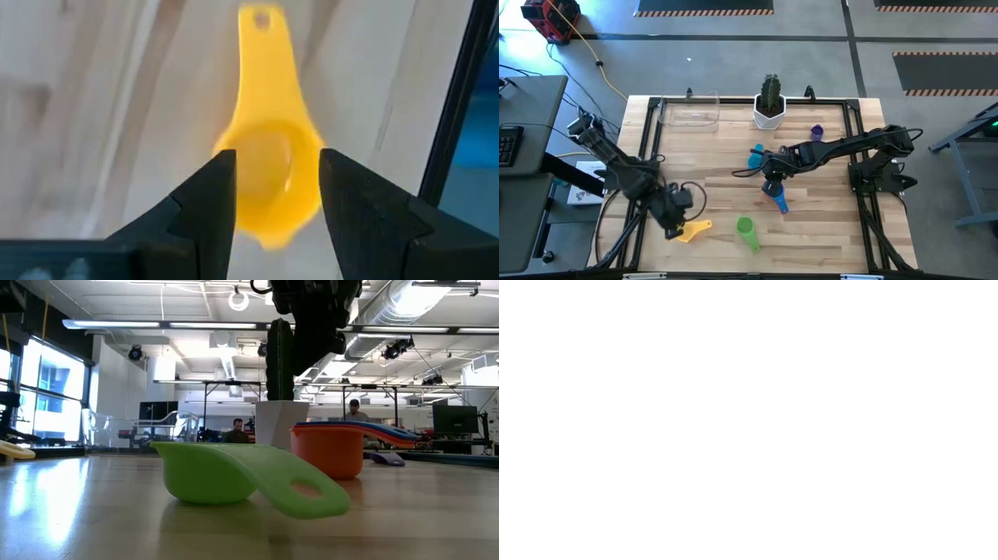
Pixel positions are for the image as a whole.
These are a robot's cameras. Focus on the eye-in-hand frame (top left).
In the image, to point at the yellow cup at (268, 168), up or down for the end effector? down
